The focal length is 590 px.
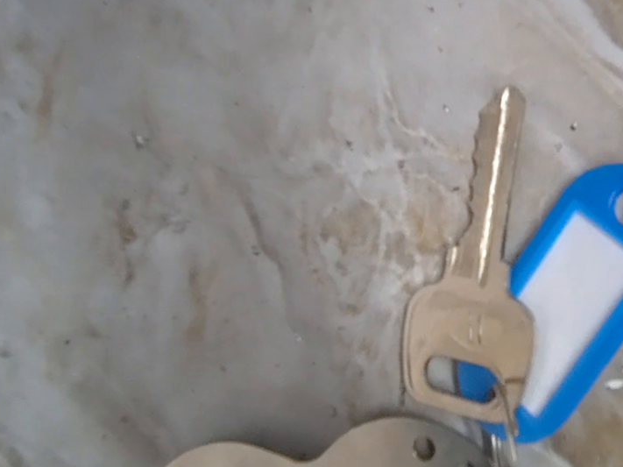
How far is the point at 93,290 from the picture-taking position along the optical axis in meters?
0.143

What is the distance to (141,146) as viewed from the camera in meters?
0.137

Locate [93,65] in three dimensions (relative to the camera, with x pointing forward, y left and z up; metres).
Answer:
(0.142, 0.041, 0.032)

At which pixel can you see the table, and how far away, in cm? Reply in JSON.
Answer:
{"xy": [33, 53], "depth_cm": 15.0}

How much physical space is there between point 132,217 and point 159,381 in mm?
32

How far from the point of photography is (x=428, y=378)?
106 millimetres

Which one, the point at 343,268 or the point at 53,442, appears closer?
the point at 343,268

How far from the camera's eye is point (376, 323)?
0.112 meters

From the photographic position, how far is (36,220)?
5.91 inches

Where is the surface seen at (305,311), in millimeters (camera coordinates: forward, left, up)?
(119, 0, -14)

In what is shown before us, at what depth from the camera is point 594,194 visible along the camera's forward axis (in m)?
0.090

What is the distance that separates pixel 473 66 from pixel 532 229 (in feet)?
0.096

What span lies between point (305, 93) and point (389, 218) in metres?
0.028

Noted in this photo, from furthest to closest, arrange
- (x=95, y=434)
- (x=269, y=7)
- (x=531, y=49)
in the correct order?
1. (x=95, y=434)
2. (x=269, y=7)
3. (x=531, y=49)

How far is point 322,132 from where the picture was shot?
117mm

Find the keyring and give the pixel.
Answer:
(471, 324)

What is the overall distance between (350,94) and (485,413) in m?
0.060

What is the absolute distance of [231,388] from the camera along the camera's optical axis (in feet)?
0.418

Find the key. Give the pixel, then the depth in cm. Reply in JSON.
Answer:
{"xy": [482, 272], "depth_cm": 10.2}

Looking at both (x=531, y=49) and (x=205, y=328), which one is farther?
(x=205, y=328)
